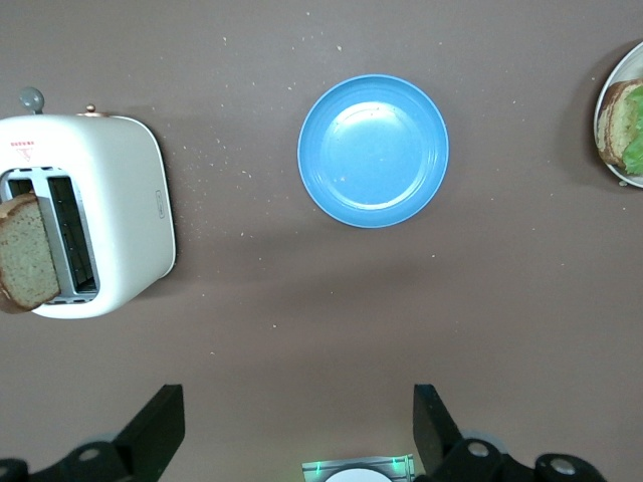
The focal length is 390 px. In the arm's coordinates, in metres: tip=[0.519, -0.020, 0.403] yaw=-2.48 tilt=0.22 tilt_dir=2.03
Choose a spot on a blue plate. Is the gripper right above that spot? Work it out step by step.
Blue plate: pixel (374, 138)
Spot straight below the gripper: (329, 206)
Error right in the image ≈ 0.062 m
Error up in the image ≈ 0.090 m
Image right, in the arm's axes = (cos(yaw), sin(yaw)) = (cos(-2.48), sin(-2.48)) = (-0.789, -0.614)
Image up, in the arm's axes = (-sin(yaw), cos(yaw)) = (0.614, -0.789)
Move = error right × image right + error up × image up = 0.062 × (-0.789, -0.614) + 0.090 × (0.614, -0.789) = (0.006, -0.109) m
Goal = tip + move = (0.519, -0.020) + (0.006, -0.109) = (0.525, -0.129) m
Distance to move = √(0.006² + (-0.109)²) = 0.109 m
Lined up (within 0.02 m)? 0.109 ≥ 0.02, so no
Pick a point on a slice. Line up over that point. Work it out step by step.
Slice: pixel (27, 271)
Spot straight below the gripper: (329, 206)
Error right in the image ≈ -0.295 m
Error up in the image ≈ -0.024 m
Image right, in the arm's axes = (cos(yaw), sin(yaw)) = (cos(-2.48), sin(-2.48)) = (-0.789, -0.614)
Image up, in the arm's axes = (-sin(yaw), cos(yaw)) = (0.614, -0.789)
Move = error right × image right + error up × image up = -0.295 × (-0.789, -0.614) + (-0.024) × (0.614, -0.789) = (0.218, 0.200) m
Goal = tip + move = (0.519, -0.020) + (0.218, 0.200) = (0.737, 0.180) m
Distance to move = √(0.218² + 0.200²) = 0.296 m
Lined up already (within 0.02 m)? 0.296 ≥ 0.02, so no
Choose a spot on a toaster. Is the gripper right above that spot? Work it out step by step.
Toaster: pixel (90, 165)
Spot straight below the gripper: (329, 206)
Error right in the image ≈ -0.237 m
Error up in the image ≈ 0.075 m
Image right, in the arm's axes = (cos(yaw), sin(yaw)) = (cos(-2.48), sin(-2.48)) = (-0.789, -0.614)
Image up, in the arm's axes = (-sin(yaw), cos(yaw)) = (0.614, -0.789)
Move = error right × image right + error up × image up = -0.237 × (-0.789, -0.614) + 0.075 × (0.614, -0.789) = (0.233, 0.086) m
Goal = tip + move = (0.519, -0.020) + (0.233, 0.086) = (0.752, 0.066) m
Distance to move = √(0.233² + 0.086²) = 0.248 m
Lined up (within 0.02 m)? 0.248 ≥ 0.02, so no
